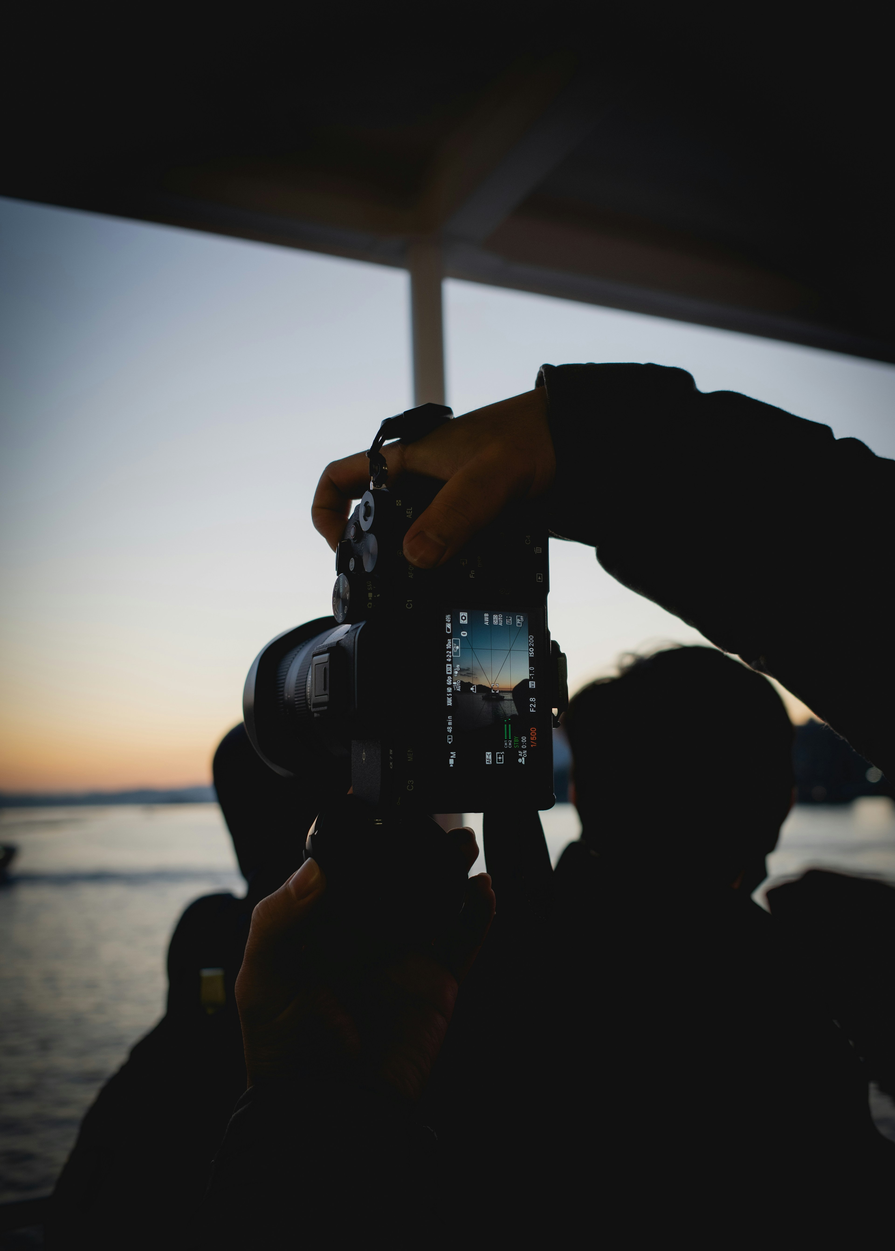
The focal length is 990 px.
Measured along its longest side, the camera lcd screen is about 6.1 cm.
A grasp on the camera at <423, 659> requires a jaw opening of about 11.2 cm.
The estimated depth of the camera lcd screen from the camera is 38.5 cm.
